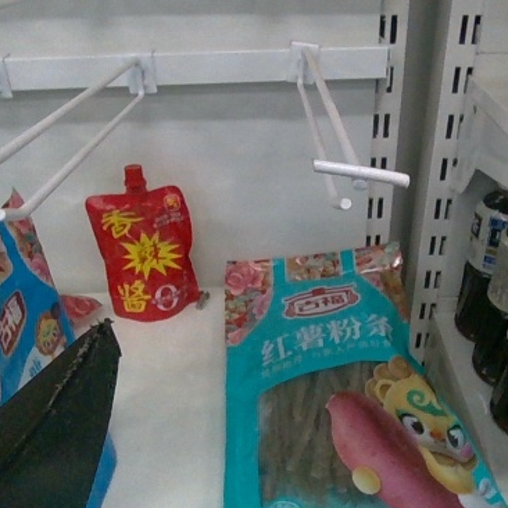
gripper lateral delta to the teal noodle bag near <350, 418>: 36 millimetres to the right
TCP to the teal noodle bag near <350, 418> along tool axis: 214 millimetres
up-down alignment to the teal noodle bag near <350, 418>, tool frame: 275 millimetres down
